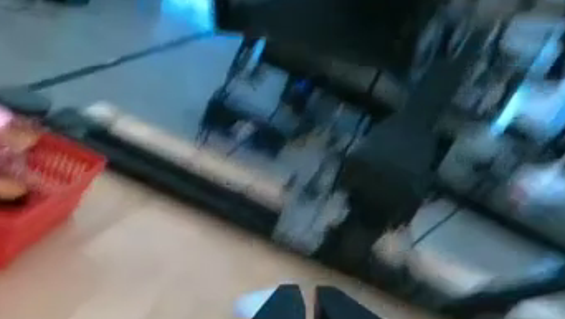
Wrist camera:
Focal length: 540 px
Less than 8000 mm between the lens and the spot at pixel <202, 88>? (yes/no) Yes.
Which of these is closer to the viewer: the spot at pixel <233, 255> or the spot at pixel <251, 106>? The spot at pixel <233, 255>.
i need the depth for the spot at pixel <412, 119> 582 mm.
What's the distance between the spot at pixel <174, 90> and the spot at pixel <251, 106>? 546 mm.
Say the depth of the spot at pixel <174, 90>. 3364 mm.
How far do you reckon the spot at pixel <412, 119> is from the spot at pixel <233, 255>? 237 mm.
Would you say the spot at pixel <400, 19> lies more than 97 mm from where the camera is? (yes/no) Yes.
Depth of the spot at pixel <519, 291> from the viewer? 576 mm.
